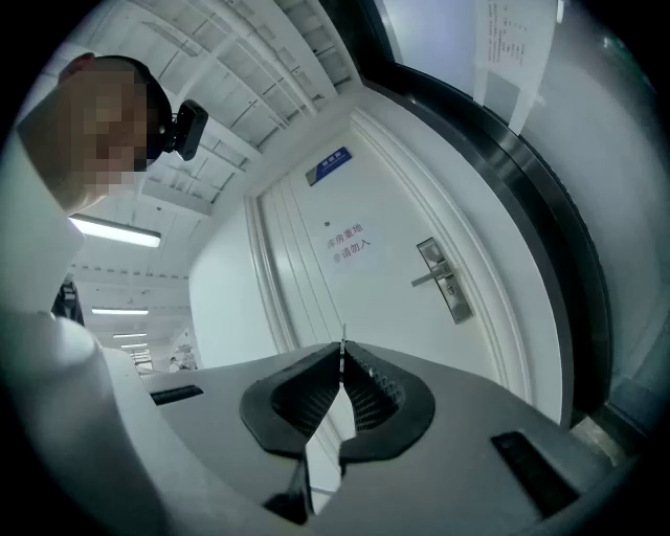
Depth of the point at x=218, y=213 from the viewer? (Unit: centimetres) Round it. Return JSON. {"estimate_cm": 134}
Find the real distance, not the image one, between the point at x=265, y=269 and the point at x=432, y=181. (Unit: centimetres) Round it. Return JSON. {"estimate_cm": 93}
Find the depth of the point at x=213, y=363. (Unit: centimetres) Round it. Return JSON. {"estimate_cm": 105}
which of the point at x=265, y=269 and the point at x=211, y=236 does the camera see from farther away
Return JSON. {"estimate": "point at x=211, y=236"}
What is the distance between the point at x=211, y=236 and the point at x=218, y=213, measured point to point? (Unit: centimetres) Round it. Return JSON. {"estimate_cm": 25}
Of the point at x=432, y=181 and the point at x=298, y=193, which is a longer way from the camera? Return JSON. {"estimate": "point at x=298, y=193"}
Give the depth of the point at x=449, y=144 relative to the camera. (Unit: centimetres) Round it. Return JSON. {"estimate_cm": 53}
